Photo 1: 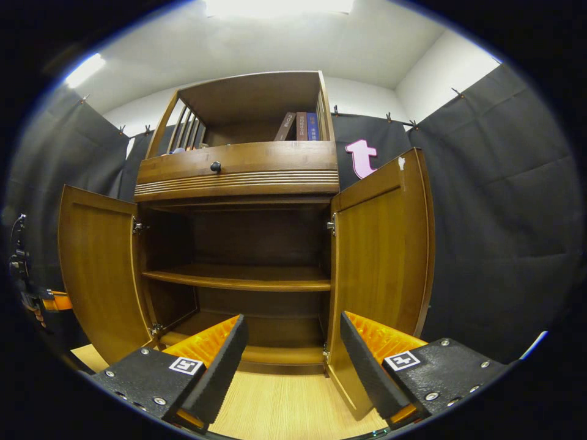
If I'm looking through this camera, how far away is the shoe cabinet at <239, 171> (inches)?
14.3

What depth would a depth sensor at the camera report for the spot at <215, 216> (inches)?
29.4

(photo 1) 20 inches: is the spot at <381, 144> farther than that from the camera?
yep

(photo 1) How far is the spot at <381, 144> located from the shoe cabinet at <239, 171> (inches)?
40.1

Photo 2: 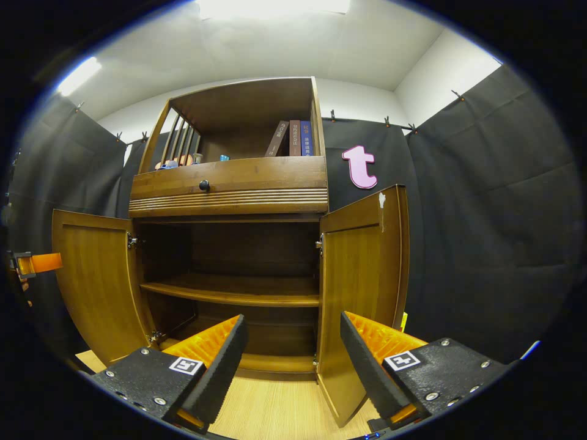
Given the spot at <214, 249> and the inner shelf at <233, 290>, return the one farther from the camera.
spot at <214, 249>

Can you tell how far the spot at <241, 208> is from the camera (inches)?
14.4

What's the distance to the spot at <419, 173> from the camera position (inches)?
40.1

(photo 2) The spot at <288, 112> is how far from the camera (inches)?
27.7

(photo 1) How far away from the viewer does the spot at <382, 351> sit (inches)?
3.1

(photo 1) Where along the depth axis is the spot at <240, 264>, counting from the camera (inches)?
28.8

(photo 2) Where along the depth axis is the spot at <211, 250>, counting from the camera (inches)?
29.2

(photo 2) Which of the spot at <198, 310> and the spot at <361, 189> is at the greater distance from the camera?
spot at <361, 189>

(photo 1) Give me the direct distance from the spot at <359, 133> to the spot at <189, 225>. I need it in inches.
42.0

